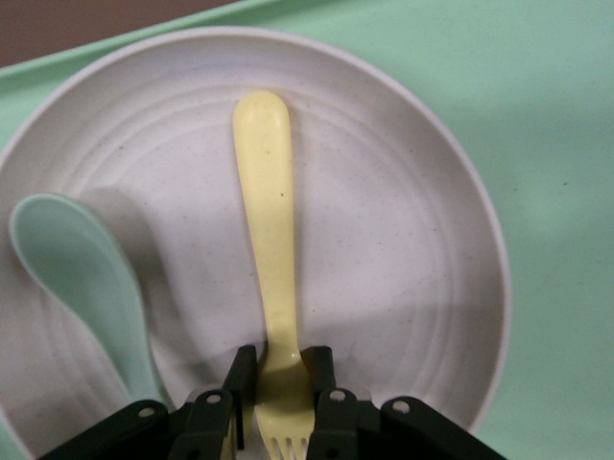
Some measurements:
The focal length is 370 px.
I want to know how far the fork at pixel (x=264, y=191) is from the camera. about 0.136 m
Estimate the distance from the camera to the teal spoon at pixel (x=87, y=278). about 0.152 m
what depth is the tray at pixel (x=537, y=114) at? about 0.146 m
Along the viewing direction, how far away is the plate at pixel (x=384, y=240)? about 0.152 m
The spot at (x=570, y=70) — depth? about 0.143 m
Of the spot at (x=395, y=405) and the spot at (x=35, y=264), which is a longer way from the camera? the spot at (x=35, y=264)
